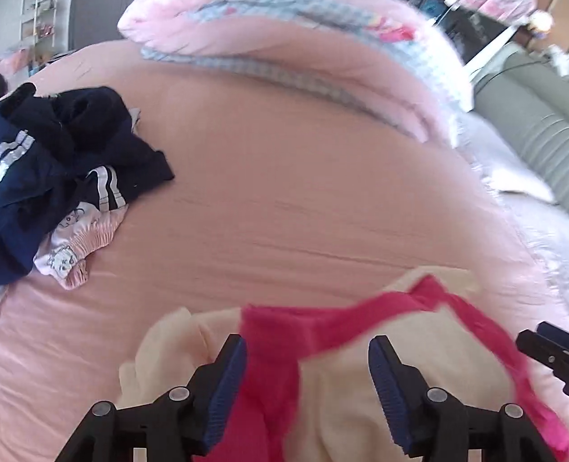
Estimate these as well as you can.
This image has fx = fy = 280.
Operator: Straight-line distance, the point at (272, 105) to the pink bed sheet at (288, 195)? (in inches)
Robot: approx 10.7 in
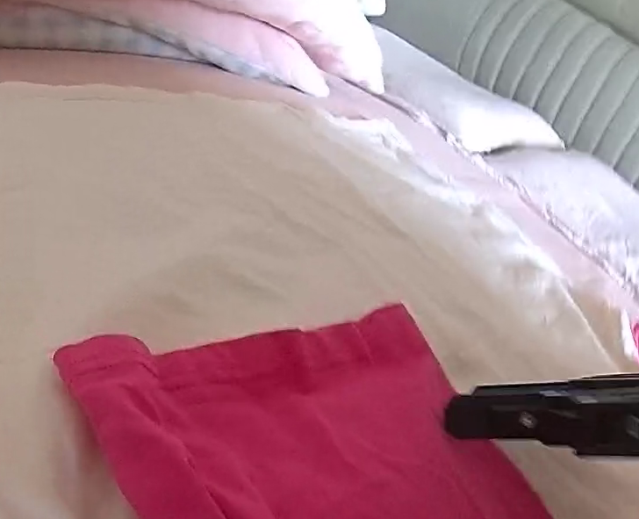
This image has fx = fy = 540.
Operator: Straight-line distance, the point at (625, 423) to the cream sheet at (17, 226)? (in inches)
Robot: approx 10.6 in
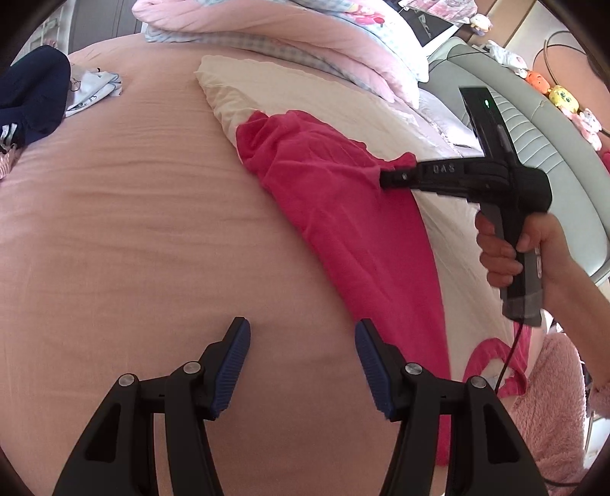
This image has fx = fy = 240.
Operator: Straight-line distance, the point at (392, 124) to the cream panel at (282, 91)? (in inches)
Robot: approx 9.1 in
